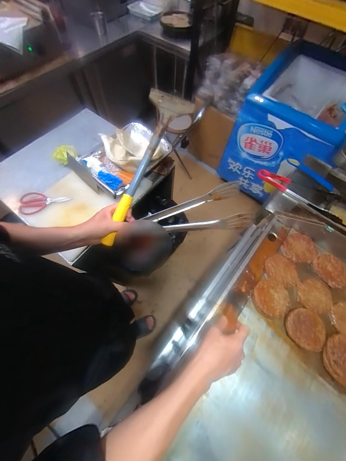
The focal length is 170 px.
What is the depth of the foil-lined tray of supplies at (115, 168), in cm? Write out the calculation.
Edges: (94, 190), (163, 137)
Real span ≈ 36.7 cm
Span in the image = √((163 - 94)² + (190 - 137)²) = 87 px
Distance from the camera = focal length × real span / span in the image = 170 × 36.7 / 87 = 71.7 cm
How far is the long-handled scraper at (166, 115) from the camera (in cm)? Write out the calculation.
Edges: (161, 90), (110, 246)
Real span ≈ 38.3 cm
Span in the image = √((161 - 110)² + (246 - 90)²) = 164 px
Distance from the camera = focal length × real span / span in the image = 170 × 38.3 / 164 = 39.7 cm
